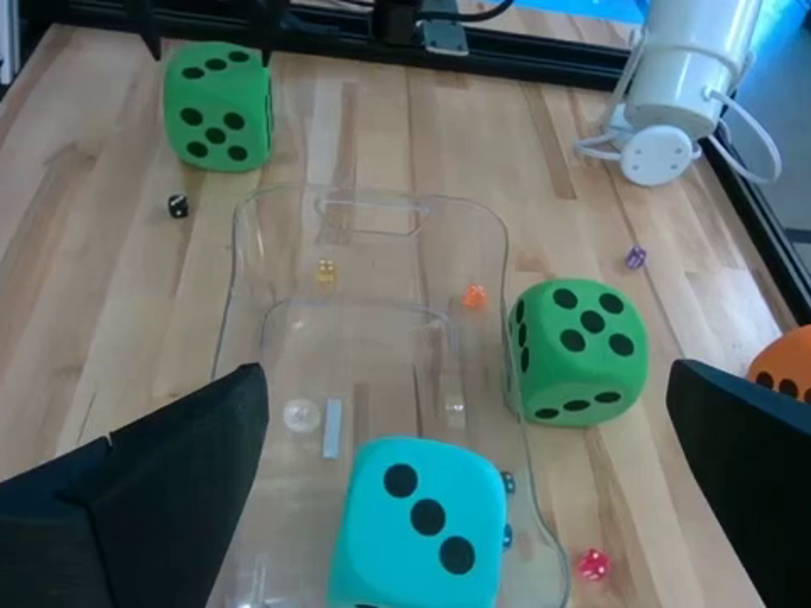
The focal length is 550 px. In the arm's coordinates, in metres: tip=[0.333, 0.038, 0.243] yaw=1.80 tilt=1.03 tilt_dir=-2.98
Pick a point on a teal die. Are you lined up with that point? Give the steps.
Teal die: pixel (419, 524)
Going straight down, the gripper lands at: (407, 583)
Gap right in the image ~ 0.005 m
Gap up in the image ~ 0.026 m
Image right, in the arm's axes = (cos(yaw), sin(yaw)) = (cos(1.80), sin(1.80)) = (-0.227, 0.974)
Image up, in the arm's axes = (-sin(yaw), cos(yaw)) = (-0.974, -0.227)
Move = gap right * image right + gap up * image up = 0.005 * (-0.227, 0.974) + 0.026 * (-0.974, -0.227) = (-0.026, -0.001) m
Target = tip + move = (0.333, 0.038) + (-0.026, -0.001) = (0.307, 0.037) m
Distance to move = sqrt((-0.026)**2 + (-0.001)**2) = 0.026 m
Lined up (within 0.02 m)? 0.026 >= 0.02, so no
